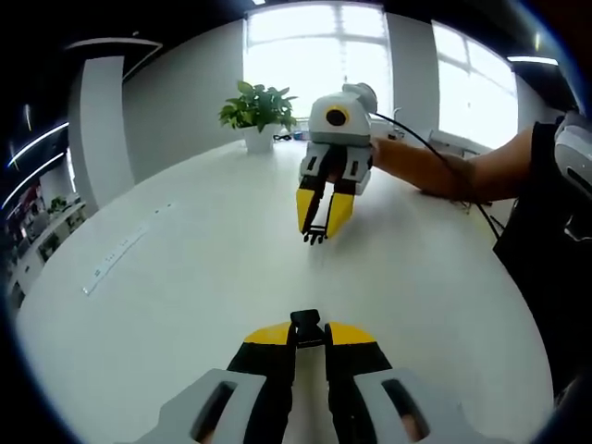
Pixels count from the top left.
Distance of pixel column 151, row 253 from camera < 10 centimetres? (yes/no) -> No
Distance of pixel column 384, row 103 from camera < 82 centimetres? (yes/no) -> No
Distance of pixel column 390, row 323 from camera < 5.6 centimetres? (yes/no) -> No
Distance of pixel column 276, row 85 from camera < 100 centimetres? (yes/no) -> No
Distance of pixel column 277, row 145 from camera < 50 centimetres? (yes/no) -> No
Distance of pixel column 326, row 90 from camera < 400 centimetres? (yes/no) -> Yes
